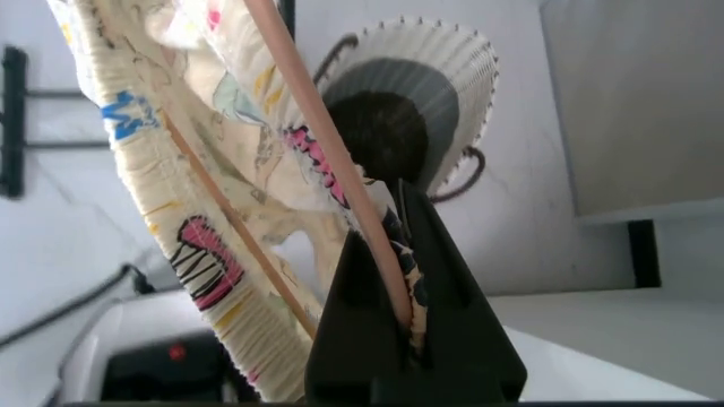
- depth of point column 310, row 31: 1127 mm
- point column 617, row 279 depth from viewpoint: 1227 mm
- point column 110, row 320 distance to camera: 736 mm
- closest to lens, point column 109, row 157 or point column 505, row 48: Point column 109, row 157
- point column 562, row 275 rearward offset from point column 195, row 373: 434 mm
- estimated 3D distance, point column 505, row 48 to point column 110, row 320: 1350 mm
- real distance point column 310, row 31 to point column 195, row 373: 976 mm
